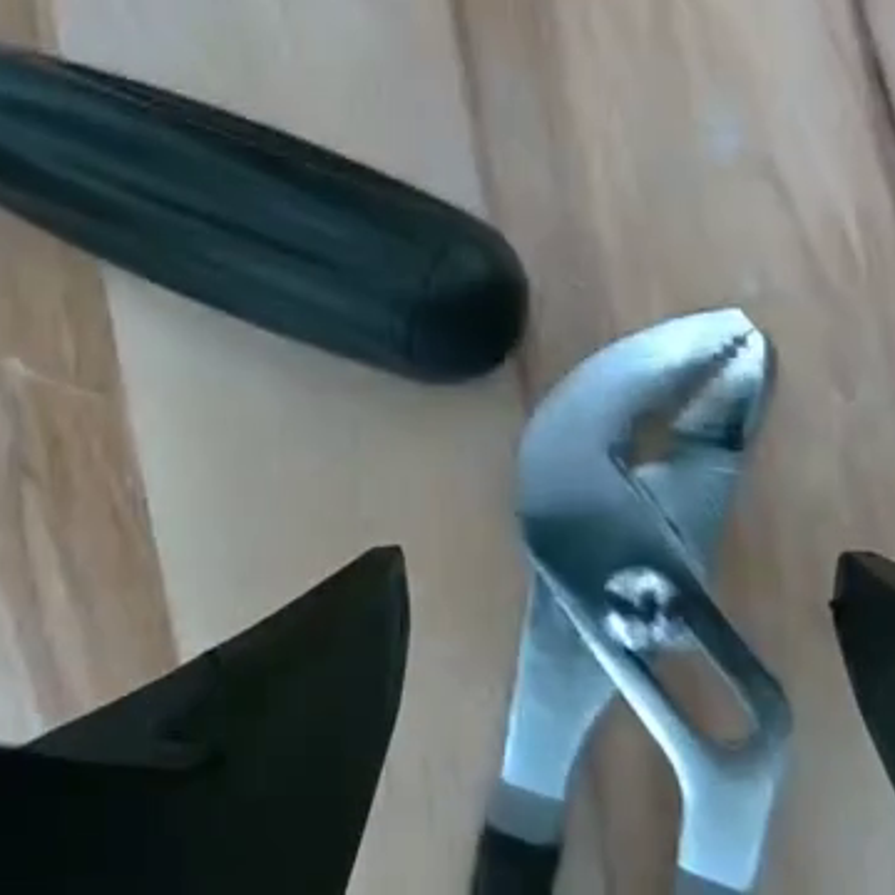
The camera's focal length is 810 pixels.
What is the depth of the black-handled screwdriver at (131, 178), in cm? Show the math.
Physical size: about 2.7 cm
Edges: (101, 257), (166, 90)
Size in the image = sqrt((166 - 101)^2 + (257 - 90)^2) = 179 px
Depth = focal length * physical size / size in the image = 810 * 2.7 / 179 = 12.2 cm
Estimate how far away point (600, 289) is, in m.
0.14
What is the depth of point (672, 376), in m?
0.13
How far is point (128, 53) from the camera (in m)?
0.14
